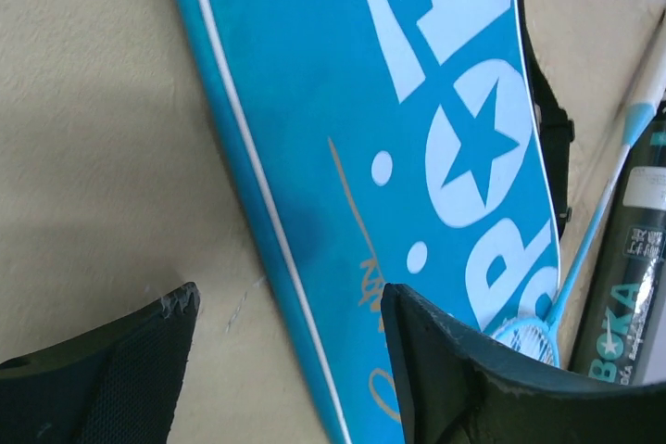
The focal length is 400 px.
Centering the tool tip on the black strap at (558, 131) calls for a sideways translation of 19.0 centimetres right.
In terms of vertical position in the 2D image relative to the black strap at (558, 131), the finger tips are further down.
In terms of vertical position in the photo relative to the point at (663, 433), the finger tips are further up.
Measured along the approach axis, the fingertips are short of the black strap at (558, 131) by 17.5 centimetres.
